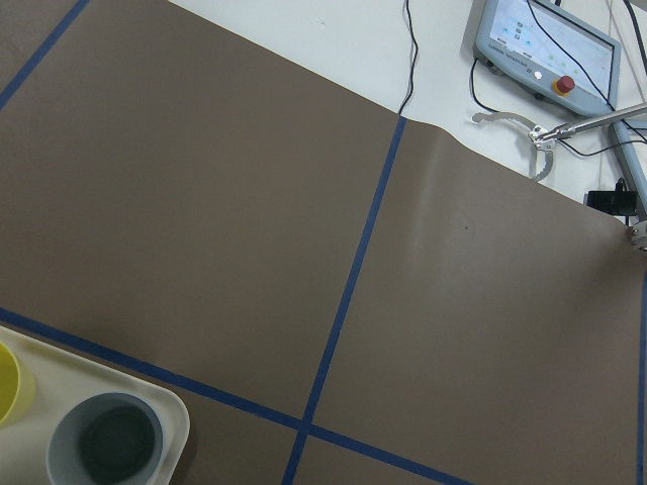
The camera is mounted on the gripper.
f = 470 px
If I'm looking through this camera, how far away is point <157, 110> (m)?
Answer:
0.516 meters
Give me the direct distance from point <157, 110> to point <259, 122>. Measure in m.
Answer:
0.113 meters
dist point <478, 391> to point <500, 308> (m)?
Answer:
0.104 meters
How far does point <189, 161> lie from the point of view of this shot (m)?
Answer:
0.507 meters
Looking at this photo, what's the depth of point <478, 391> (m)?
Answer:
0.516 meters
So how far away from us is point <500, 308> in this picture (m)?
Answer:
0.560 meters
